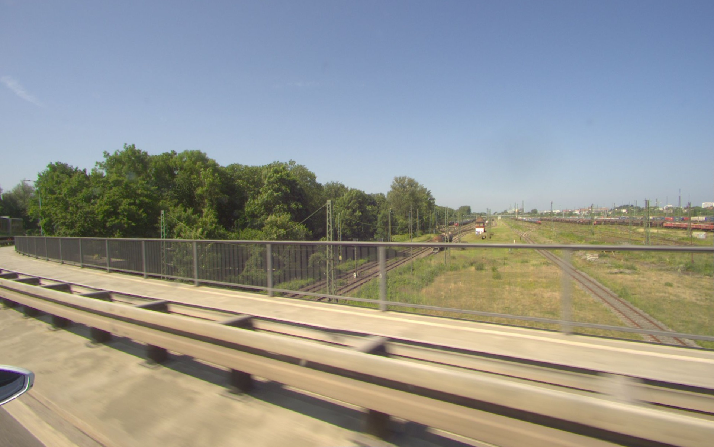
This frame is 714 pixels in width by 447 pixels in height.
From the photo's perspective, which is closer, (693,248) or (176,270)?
(693,248)

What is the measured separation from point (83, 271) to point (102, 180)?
5211 cm

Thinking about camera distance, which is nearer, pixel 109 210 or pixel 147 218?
pixel 109 210

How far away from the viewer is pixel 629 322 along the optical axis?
34.1m

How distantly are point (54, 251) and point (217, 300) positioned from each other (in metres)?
12.4

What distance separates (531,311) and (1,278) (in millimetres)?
39065

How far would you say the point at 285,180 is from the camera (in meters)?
78.2

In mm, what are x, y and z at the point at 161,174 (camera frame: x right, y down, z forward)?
(-38502, -10455, 71933)

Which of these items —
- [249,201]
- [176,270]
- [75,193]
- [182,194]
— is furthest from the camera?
[249,201]

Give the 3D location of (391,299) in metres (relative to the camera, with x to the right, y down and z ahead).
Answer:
(3.77, 7.25, 39.90)

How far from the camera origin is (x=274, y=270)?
21.9 ft

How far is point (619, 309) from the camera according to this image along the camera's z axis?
38642 mm

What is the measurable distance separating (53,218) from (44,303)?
183 ft

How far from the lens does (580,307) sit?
37.9 m

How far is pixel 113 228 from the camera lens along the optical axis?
5034cm

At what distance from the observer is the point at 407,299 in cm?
4092

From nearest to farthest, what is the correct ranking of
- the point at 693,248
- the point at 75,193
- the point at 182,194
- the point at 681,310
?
the point at 693,248 → the point at 681,310 → the point at 75,193 → the point at 182,194

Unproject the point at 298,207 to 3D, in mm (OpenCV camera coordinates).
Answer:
(-12581, -4651, 78519)

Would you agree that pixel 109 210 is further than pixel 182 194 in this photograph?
No

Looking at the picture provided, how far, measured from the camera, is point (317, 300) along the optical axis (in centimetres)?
4552

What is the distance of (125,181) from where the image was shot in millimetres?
57333

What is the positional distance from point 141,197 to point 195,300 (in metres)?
57.3

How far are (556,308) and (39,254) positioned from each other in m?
41.2
